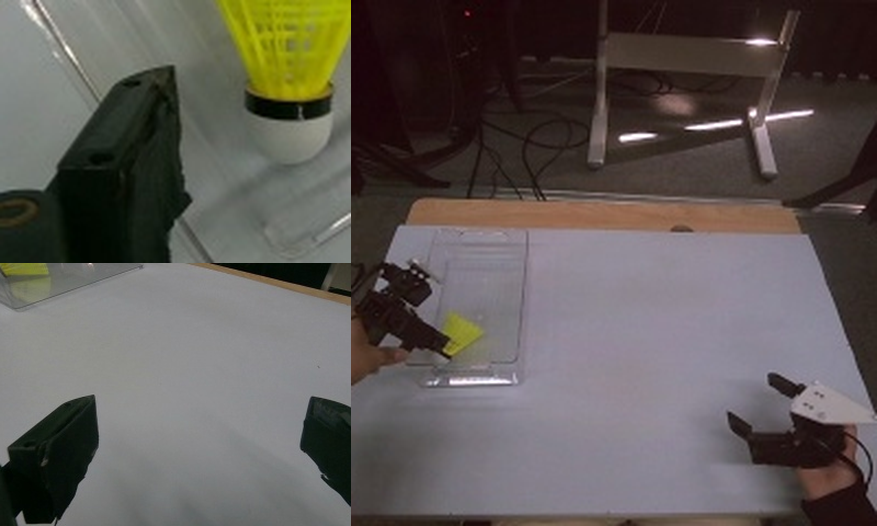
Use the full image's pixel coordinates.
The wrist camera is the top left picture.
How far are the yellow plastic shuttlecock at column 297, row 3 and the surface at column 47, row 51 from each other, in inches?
Roughly 3.7 inches
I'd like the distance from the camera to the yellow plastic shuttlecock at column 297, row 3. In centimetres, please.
Roughly 15.2 centimetres
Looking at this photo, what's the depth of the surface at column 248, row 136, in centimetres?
Roughly 19.2 centimetres
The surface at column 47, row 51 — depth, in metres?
Roughly 0.203 metres
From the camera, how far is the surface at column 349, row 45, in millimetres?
Roughly 183 millimetres
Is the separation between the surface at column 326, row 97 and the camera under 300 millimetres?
Yep
